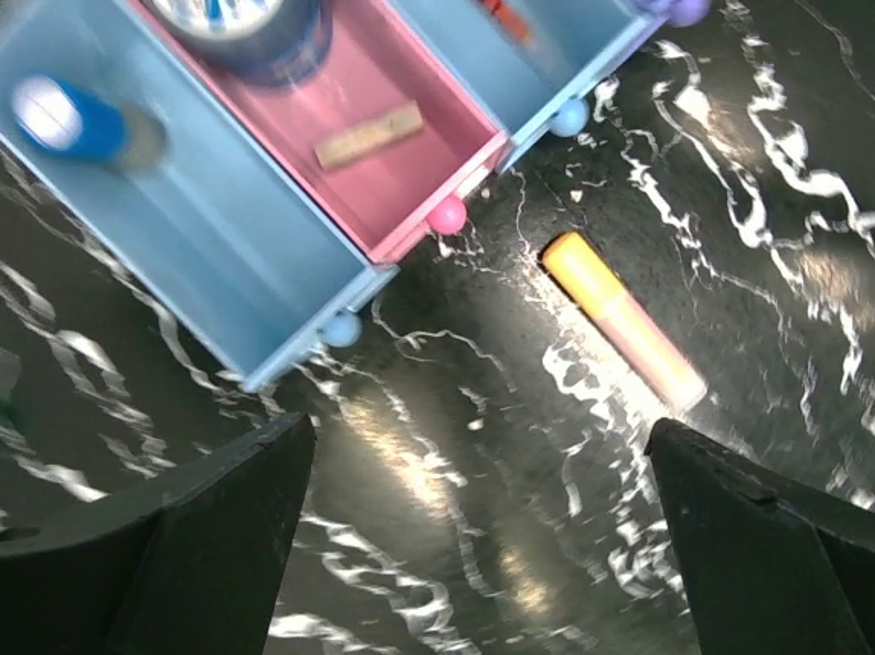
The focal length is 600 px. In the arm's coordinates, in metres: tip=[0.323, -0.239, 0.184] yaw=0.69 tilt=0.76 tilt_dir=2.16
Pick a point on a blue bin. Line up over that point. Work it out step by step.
Blue bin: pixel (215, 229)
Where the gripper would land: (455, 347)
Gap right in the image ≈ -0.124 m
Gap up in the image ≈ 0.062 m
Image right, in the arm's axes = (cos(yaw), sin(yaw)) = (cos(0.69), sin(0.69)) = (0.771, 0.637)
Image up, in the arm's axes = (-sin(yaw), cos(yaw)) = (-0.637, 0.771)
Move = gap right · image right + gap up · image up = -0.124 · (0.771, 0.637) + 0.062 · (-0.637, 0.771) = (-0.135, -0.031) m
New position = tip + move = (0.323, -0.239) + (-0.135, -0.031) = (0.188, -0.270) m
Distance to move = √((-0.135)² + (-0.031)²) = 0.139 m
Lined up already (within 0.02 m)? 0.139 ≥ 0.02, so no
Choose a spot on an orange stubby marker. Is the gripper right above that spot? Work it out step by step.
Orange stubby marker: pixel (570, 259)
Where the gripper would land: (455, 347)
Gap right in the image ≈ 0.059 m
Gap up in the image ≈ 0.048 m
Image right, in the arm's axes = (cos(yaw), sin(yaw)) = (cos(0.69), sin(0.69)) = (0.771, 0.637)
Image up, in the arm's axes = (-sin(yaw), cos(yaw)) = (-0.637, 0.771)
Move = gap right · image right + gap up · image up = 0.059 · (0.771, 0.637) + 0.048 · (-0.637, 0.771) = (0.015, 0.075) m
New position = tip + move = (0.323, -0.239) + (0.015, 0.075) = (0.338, -0.164) m
Distance to move = √(0.015² + 0.075²) = 0.076 m
Lined up (within 0.02 m)? 0.076 ≥ 0.02, so no
